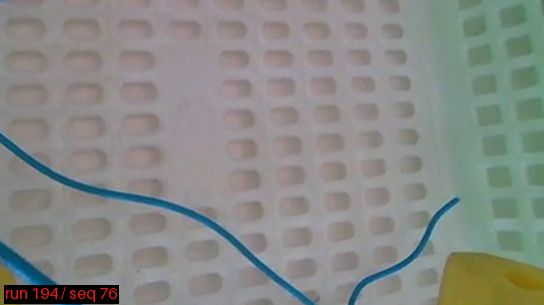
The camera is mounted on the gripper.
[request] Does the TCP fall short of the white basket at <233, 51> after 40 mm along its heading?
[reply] yes
